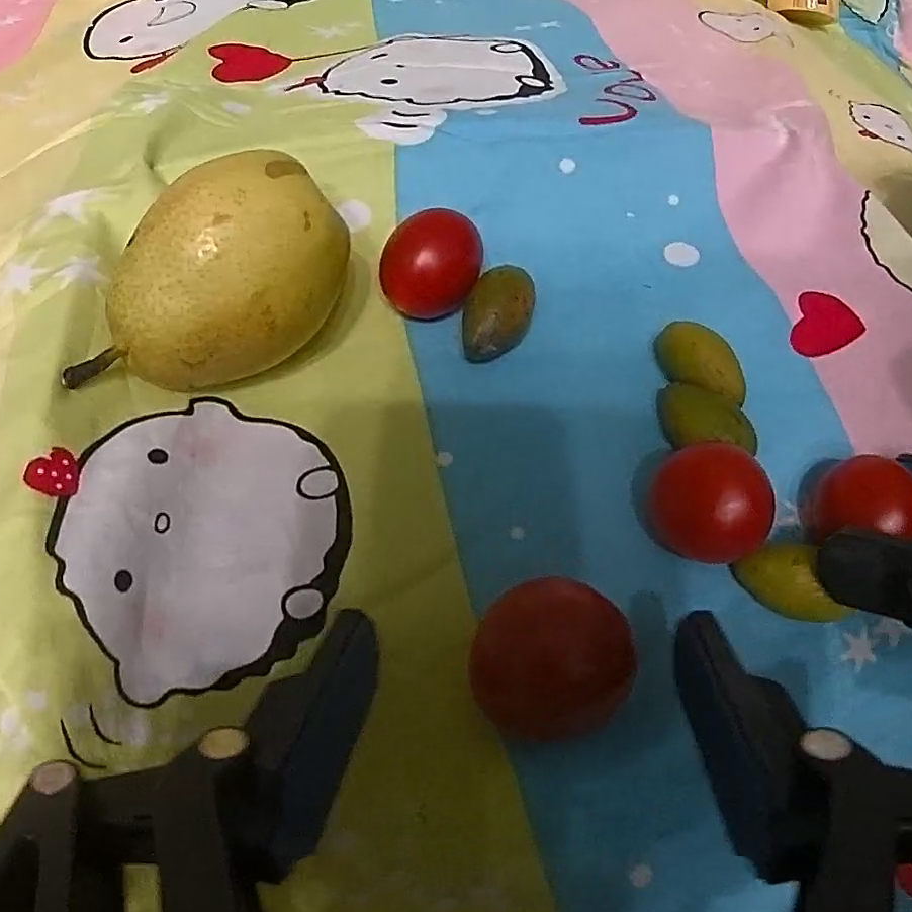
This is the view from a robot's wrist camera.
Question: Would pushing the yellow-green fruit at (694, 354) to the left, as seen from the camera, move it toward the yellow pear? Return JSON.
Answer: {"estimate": "yes"}

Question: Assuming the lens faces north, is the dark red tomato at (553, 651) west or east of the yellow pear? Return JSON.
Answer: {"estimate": "east"}

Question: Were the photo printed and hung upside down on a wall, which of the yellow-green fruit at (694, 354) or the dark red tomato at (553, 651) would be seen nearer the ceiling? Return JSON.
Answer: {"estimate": "the dark red tomato"}

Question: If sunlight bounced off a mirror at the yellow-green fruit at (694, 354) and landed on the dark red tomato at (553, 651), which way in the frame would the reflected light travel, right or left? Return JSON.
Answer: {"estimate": "left"}

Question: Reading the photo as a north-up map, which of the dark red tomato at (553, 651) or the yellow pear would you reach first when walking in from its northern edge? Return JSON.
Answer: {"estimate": "the yellow pear"}

